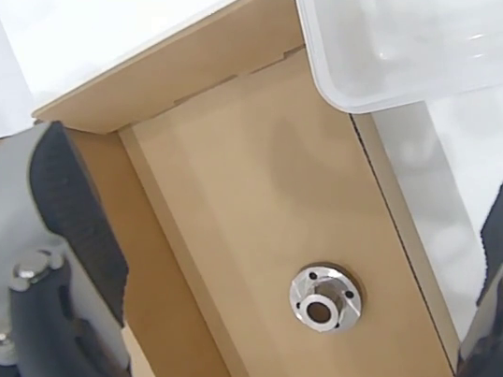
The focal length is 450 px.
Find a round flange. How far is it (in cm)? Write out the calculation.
Location: (323, 296)
Opposite edges: (289, 297), (361, 297)
Size in pixels = 361 - 289 = 72 px
Actual size: about 5.3 cm
Depth = focal length * actual size / size in pixels = 450 * 5.3 / 72 = 33.1 cm
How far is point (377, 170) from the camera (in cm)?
27.4
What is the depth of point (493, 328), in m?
0.079
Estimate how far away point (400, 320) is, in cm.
31.7
